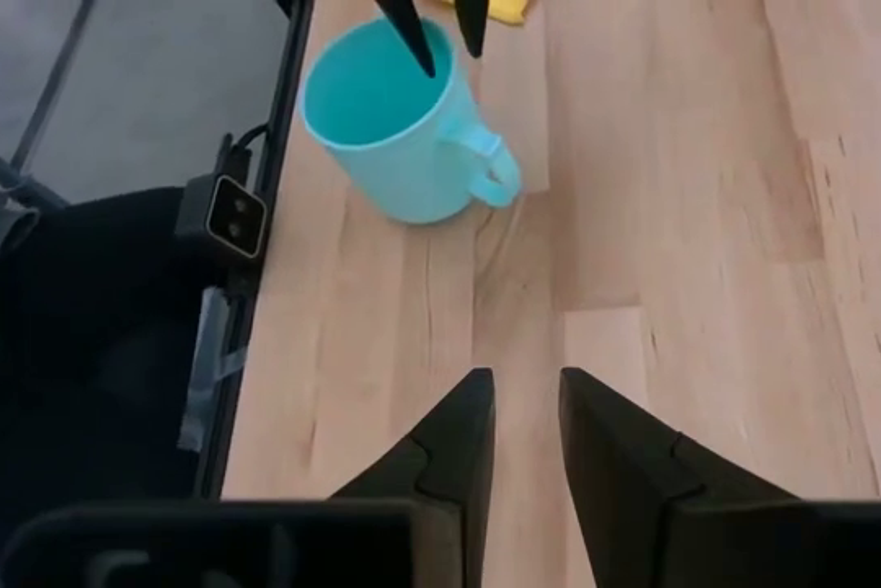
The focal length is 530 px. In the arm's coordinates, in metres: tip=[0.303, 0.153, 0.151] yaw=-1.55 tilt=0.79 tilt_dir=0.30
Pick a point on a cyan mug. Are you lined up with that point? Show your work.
Cyan mug: pixel (392, 116)
Spot straight below the gripper: (597, 462)
Offset right in the image ≈ -0.101 m
Offset up in the image ≈ 0.194 m
Image right, in the arm's axes = (cos(yaw), sin(yaw)) = (cos(-1.55), sin(-1.55)) = (0.021, -1.000)
Image up, in the arm's axes = (-sin(yaw), cos(yaw)) = (1.000, 0.021)
Move = offset right * image right + offset up * image up = -0.101 * (0.021, -1.000) + 0.194 * (1.000, 0.021) = (0.192, 0.105) m
New position = tip + move = (0.303, 0.153) + (0.192, 0.105) = (0.495, 0.258) m
Length of the move = sqrt(0.192^2 + 0.105^2) = 0.219 m
Lined up (within 0.02 m)? 0.219 >= 0.02, so no
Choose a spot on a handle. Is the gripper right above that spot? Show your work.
Handle: pixel (496, 185)
Spot straight below the gripper: (597, 462)
Offset right in the image ≈ -0.042 m
Offset up in the image ≈ 0.146 m
Image right, in the arm's axes = (cos(yaw), sin(yaw)) = (cos(-1.55), sin(-1.55)) = (0.021, -1.000)
Image up, in the arm's axes = (-sin(yaw), cos(yaw)) = (1.000, 0.021)
Move = offset right * image right + offset up * image up = -0.042 * (0.021, -1.000) + 0.146 * (1.000, 0.021) = (0.145, 0.045) m
New position = tip + move = (0.303, 0.153) + (0.145, 0.045) = (0.448, 0.198) m
Length of the move = sqrt(0.145^2 + 0.045^2) = 0.152 m
Lined up (within 0.02 m)? 0.152 >= 0.02, so no
